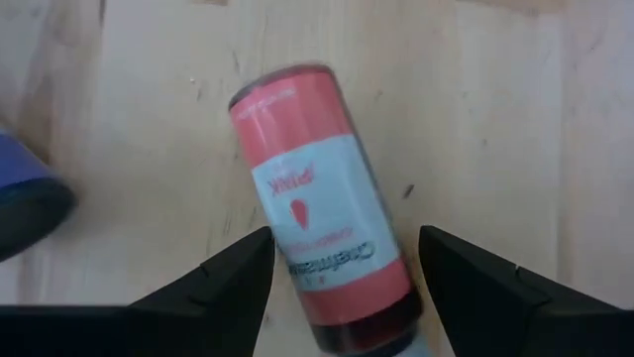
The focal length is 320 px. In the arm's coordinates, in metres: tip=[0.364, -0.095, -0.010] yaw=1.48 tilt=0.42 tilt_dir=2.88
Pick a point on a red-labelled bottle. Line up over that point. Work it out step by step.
Red-labelled bottle: pixel (319, 230)
Spot straight below the gripper: (349, 237)
Error right in the image ≈ -0.012 m
Error up in the image ≈ 0.005 m
Image right, in the arm's axes = (cos(yaw), sin(yaw)) = (cos(1.48), sin(1.48)) = (0.091, 0.996)
Image up, in the arm's axes = (-sin(yaw), cos(yaw)) = (-0.996, 0.091)
Move = error right × image right + error up × image up = -0.012 × (0.091, 0.996) + 0.005 × (-0.996, 0.091) = (-0.006, -0.011) m
New position = tip + move = (0.364, -0.095) + (-0.006, -0.011) = (0.358, -0.106) m
Distance to move = √((-0.006)² + (-0.011)²) = 0.013 m
Lined up to begin with (within 0.02 m)? 0.013 < 0.02, so yes
